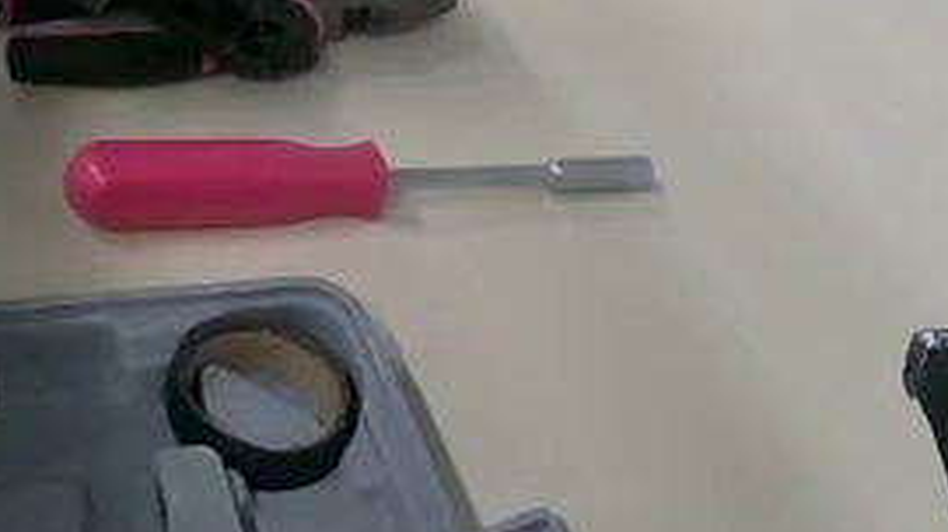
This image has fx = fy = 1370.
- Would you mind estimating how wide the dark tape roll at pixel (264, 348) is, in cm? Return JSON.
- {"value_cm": 4.5}
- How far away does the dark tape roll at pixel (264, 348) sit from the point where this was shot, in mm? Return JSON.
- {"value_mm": 324}
